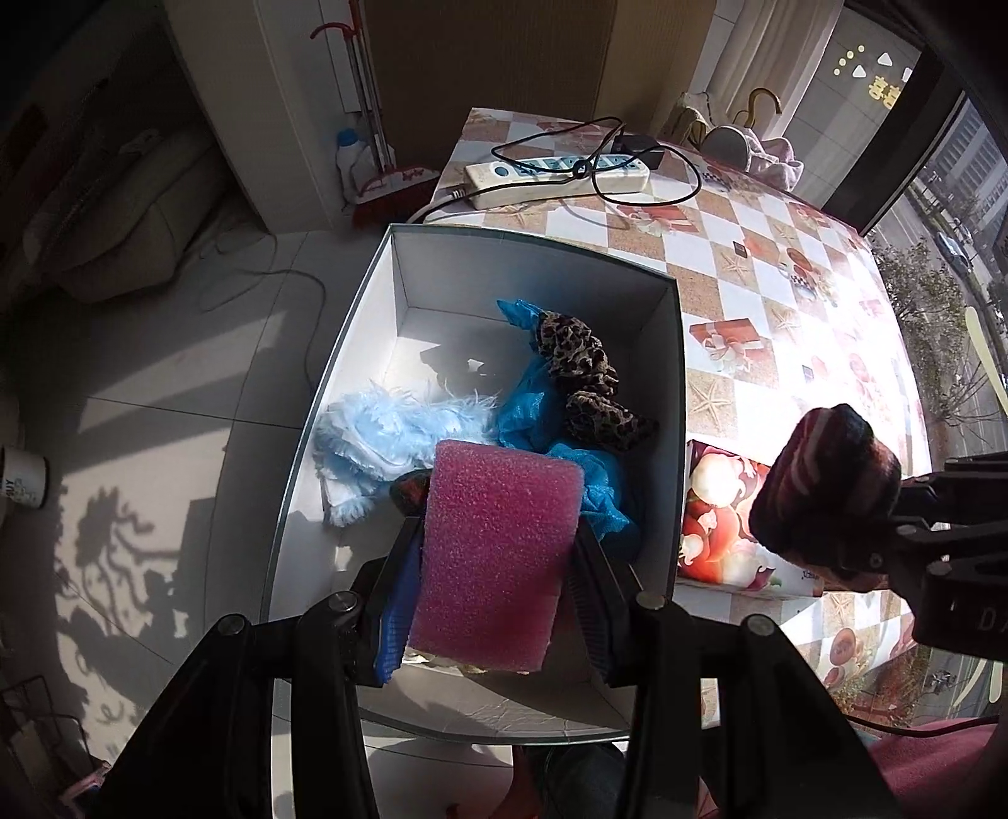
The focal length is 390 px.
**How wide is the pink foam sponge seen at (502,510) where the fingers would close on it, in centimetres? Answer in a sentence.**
The pink foam sponge seen at (502,510) measures 4.1 cm across.

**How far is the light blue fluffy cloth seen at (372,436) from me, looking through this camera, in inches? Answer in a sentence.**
The range from the camera to the light blue fluffy cloth seen at (372,436) is 7.8 in.

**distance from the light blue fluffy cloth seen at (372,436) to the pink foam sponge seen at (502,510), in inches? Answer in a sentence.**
The light blue fluffy cloth seen at (372,436) and the pink foam sponge seen at (502,510) are 4.6 in apart.

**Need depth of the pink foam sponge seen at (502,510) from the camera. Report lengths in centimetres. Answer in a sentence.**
The estimated depth of the pink foam sponge seen at (502,510) from the camera is 10.5 cm.

